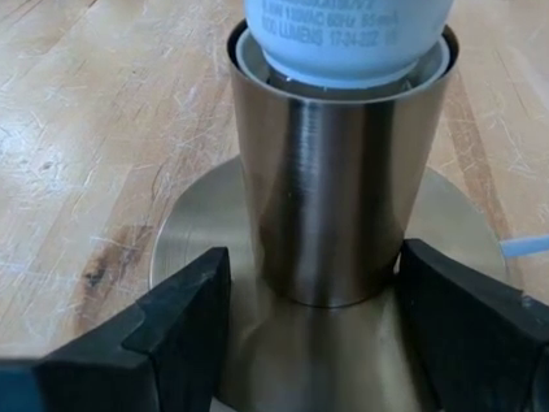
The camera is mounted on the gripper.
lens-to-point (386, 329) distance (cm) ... 9.7
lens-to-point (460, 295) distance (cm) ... 7.7
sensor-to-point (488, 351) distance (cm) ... 6.9
